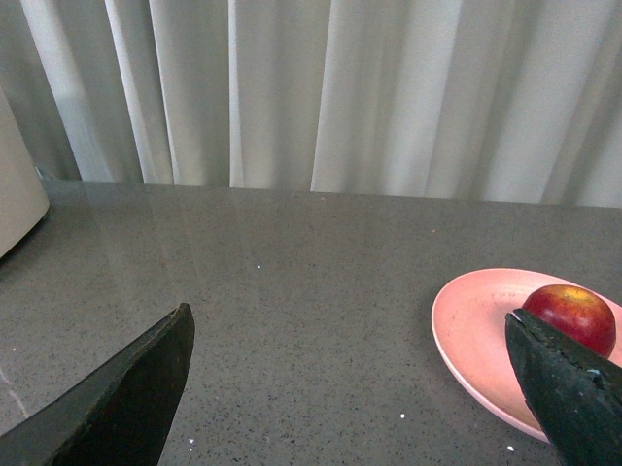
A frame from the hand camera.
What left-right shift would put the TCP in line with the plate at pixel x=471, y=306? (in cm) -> 18.1 right
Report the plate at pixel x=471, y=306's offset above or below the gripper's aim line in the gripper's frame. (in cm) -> 22.7 down
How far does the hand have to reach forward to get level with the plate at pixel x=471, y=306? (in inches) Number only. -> 10.8
